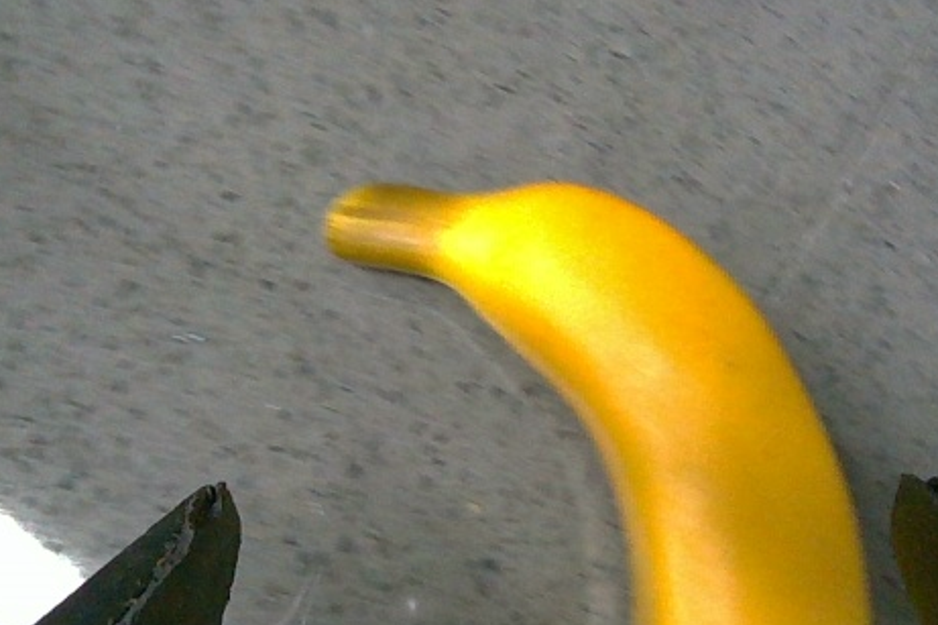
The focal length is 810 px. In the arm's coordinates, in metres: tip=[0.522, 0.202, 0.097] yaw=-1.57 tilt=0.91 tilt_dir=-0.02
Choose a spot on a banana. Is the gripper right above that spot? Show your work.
Banana: pixel (678, 432)
Going straight down, the gripper lands at: (505, 552)
Error right in the image ≈ 0.025 m
Error up in the image ≈ 0.015 m
Image right, in the arm's axes = (cos(yaw), sin(yaw)) = (cos(-1.57), sin(-1.57)) = (0.001, -1.000)
Image up, in the arm's axes = (-sin(yaw), cos(yaw)) = (1.000, 0.001)
Move = error right · image right + error up · image up = 0.025 · (0.001, -1.000) + 0.015 · (1.000, 0.001) = (0.015, -0.025) m
Goal = tip + move = (0.522, 0.202) + (0.015, -0.025) = (0.537, 0.177) m
Length of the move = √(0.015² + (-0.025)²) = 0.029 m
Lined up (within 0.02 m)? 0.029 ≥ 0.02, so no
